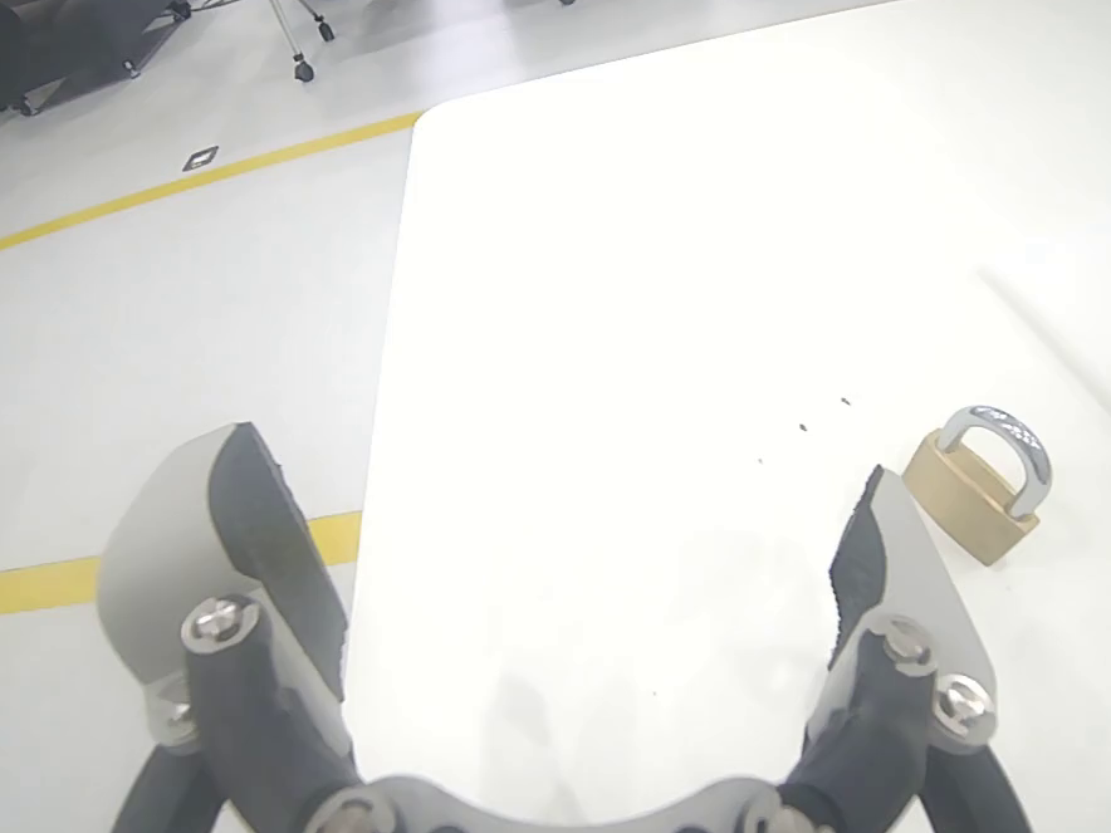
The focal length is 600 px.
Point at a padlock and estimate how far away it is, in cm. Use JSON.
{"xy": [952, 484], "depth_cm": 21.1}
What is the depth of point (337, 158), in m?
1.910
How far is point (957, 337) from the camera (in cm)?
26.8
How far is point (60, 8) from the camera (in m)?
2.418
